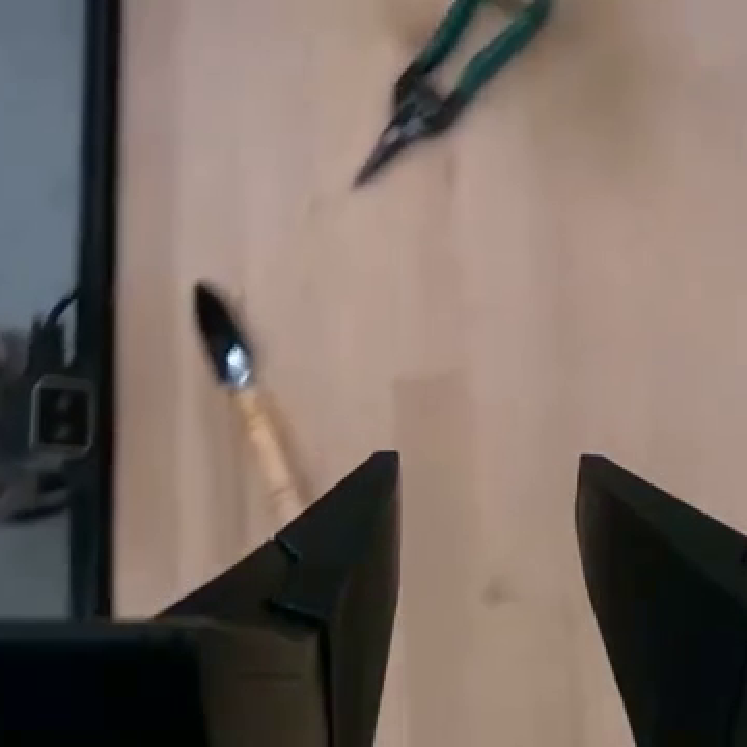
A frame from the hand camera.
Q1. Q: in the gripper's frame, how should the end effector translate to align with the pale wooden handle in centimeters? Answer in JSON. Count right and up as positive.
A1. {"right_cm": -9, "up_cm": -15}

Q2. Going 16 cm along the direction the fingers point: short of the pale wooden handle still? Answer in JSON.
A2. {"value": true}

